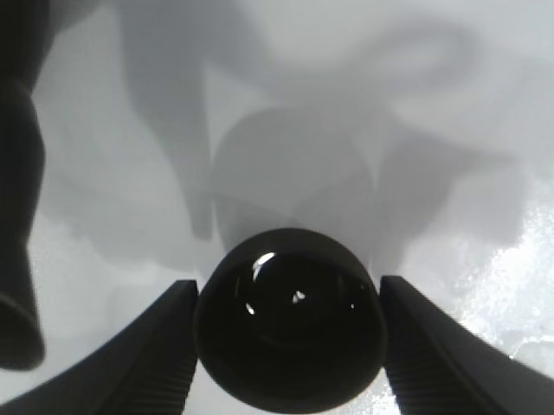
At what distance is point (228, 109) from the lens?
137mm

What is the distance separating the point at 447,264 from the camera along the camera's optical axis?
5.51 inches

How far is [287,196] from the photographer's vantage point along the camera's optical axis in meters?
0.142

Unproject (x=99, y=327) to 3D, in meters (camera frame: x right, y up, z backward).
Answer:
(-0.069, -0.052, -0.169)

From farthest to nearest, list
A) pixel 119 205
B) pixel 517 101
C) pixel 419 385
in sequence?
1. pixel 119 205
2. pixel 517 101
3. pixel 419 385

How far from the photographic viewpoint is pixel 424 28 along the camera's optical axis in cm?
12.2

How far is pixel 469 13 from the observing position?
119 mm

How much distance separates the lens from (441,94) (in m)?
0.126

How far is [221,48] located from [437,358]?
102mm

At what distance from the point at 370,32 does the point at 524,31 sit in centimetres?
4.0

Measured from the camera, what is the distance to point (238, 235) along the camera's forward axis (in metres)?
0.149

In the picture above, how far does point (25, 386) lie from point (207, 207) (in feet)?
0.386

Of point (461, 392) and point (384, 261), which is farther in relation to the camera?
point (384, 261)

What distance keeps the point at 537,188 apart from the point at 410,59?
5.3 centimetres

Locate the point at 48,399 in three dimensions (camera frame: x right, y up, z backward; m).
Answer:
(-0.034, -0.031, -0.066)

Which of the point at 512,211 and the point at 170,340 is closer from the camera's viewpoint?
the point at 170,340

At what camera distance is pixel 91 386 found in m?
0.070

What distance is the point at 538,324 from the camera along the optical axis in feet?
0.461

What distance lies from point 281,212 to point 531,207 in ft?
0.249

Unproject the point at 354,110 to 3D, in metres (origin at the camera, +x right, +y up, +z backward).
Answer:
(0.023, 0.025, -0.131)

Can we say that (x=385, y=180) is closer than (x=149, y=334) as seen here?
No

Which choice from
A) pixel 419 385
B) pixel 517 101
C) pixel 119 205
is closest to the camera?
pixel 419 385

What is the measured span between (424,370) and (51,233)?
5.50 inches
